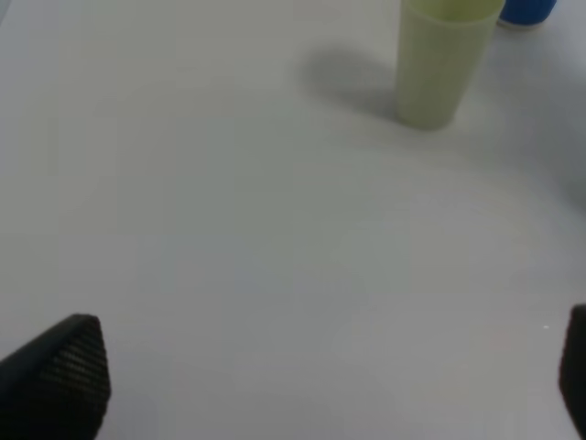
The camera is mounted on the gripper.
Question: what is distance of point (124, 16) to the camera
Answer in cm. Tell me briefly.
Answer: Approximately 54.8 cm.

Question: How far off is point (558, 391) from whoever took this picture in cm? Tell me briefly.
Answer: Roughly 32.7 cm from the viewpoint.

Question: Where along the depth axis is point (354, 118), counting from the camera in cm? Tell me briefly.
Answer: Depth: 46.5 cm.

Question: I want to know how far point (84, 48) is from the camera. Answer in cm. Tell me briefly.
Answer: Close to 51.7 cm.

Question: Point (346, 20) — depth in cm? Answer in a sentence.
Answer: The depth is 54.5 cm.

Question: Depth estimate for point (346, 54), please. Answer in cm. Tell me briefly.
Answer: 51.3 cm from the camera.

Question: Find the distance between point (153, 60) and the camera. Answer in cm. Answer in a sentence.
Answer: I'd say 50.7 cm.

